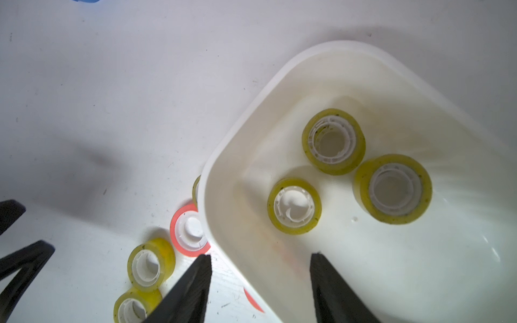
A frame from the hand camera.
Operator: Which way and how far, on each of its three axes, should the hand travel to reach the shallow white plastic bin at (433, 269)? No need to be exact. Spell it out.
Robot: fifteen centimetres right, seven centimetres down and four centimetres forward
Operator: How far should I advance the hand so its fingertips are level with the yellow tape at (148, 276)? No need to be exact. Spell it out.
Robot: six centimetres
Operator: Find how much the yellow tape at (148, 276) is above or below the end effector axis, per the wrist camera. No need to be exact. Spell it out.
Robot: eleven centimetres down
